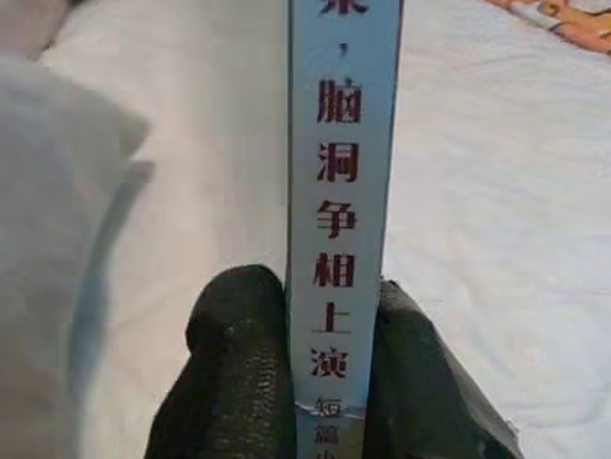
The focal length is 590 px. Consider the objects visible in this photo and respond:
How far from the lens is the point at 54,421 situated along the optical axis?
9.41 inches

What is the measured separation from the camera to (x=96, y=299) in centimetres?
38.9

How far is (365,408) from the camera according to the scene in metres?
0.07

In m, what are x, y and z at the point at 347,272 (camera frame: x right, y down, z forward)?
(0.005, 0.005, 0.068)

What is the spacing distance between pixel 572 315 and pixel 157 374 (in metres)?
0.27

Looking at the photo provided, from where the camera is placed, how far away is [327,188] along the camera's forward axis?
66 millimetres

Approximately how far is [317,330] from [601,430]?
328 mm

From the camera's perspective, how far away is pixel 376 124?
0.213 ft

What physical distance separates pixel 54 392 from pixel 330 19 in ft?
0.77

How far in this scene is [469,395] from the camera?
2.72 inches

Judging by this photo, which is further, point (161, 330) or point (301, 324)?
point (161, 330)

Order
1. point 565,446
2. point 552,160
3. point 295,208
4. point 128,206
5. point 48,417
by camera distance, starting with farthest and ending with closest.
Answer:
point 552,160
point 128,206
point 565,446
point 48,417
point 295,208

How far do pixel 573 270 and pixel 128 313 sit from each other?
0.32 m

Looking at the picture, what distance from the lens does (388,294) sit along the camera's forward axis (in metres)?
0.09

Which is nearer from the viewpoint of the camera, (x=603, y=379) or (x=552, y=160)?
(x=603, y=379)

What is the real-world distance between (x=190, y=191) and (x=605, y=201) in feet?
1.15

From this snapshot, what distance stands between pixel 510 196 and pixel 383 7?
0.48m

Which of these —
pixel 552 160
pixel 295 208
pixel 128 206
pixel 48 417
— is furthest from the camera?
pixel 552 160

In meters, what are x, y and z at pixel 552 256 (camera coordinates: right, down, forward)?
(0.183, 0.021, 0.451)

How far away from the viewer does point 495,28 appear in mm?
870

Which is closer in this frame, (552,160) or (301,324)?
(301,324)

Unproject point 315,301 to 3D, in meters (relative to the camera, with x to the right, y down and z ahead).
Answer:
(0.001, 0.008, 0.069)

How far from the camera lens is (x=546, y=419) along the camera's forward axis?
338 millimetres
